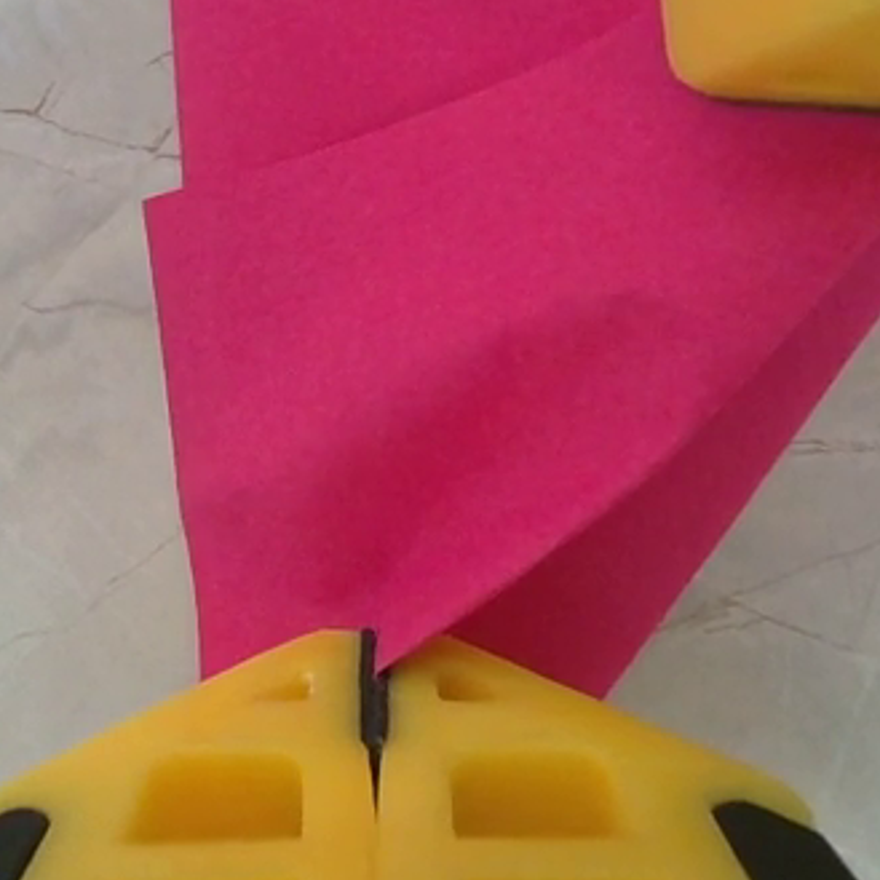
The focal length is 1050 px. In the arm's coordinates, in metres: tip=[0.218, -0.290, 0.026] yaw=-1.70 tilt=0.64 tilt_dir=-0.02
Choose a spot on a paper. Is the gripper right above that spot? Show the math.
Paper: pixel (464, 242)
Going straight down, the gripper lands at: (384, 672)
Error right in the image: about 0.008 m
Error up in the image: about 0.043 m
Image right, in the arm's axes = (cos(yaw), sin(yaw)) = (cos(-1.70), sin(-1.70)) = (-0.129, -0.992)
Image up, in the arm's axes = (-sin(yaw), cos(yaw)) = (0.992, -0.129)
Move = error right * image right + error up * image up = 0.008 * (-0.129, -0.992) + 0.043 * (0.992, -0.129) = (0.042, -0.013) m
Target = tip + move = (0.218, -0.290) + (0.042, -0.013) = (0.260, -0.303) m
Distance to move = sqrt(0.042^2 + (-0.013)^2) = 0.044 m
Lined up (within 0.02 m)? 0.044 >= 0.02, so no
